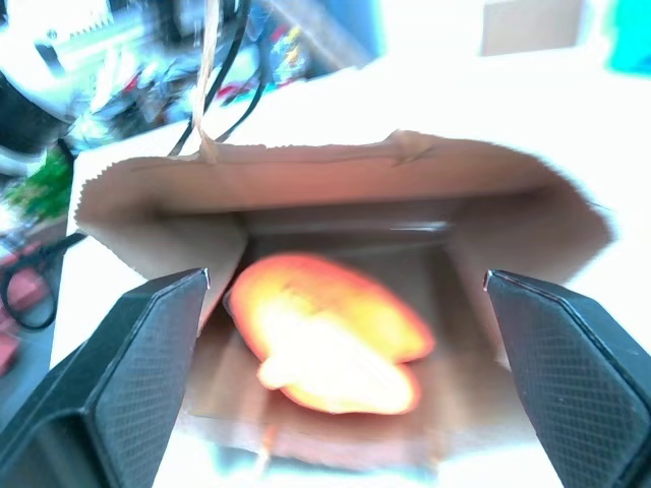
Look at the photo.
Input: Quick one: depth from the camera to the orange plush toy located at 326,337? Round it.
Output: 18 centimeters.
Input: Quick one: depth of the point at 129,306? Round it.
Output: 7 centimeters.
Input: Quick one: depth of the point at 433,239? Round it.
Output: 26 centimeters.
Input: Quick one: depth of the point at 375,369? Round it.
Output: 17 centimeters.
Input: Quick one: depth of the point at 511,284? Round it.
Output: 9 centimeters.
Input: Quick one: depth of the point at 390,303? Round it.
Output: 20 centimeters.
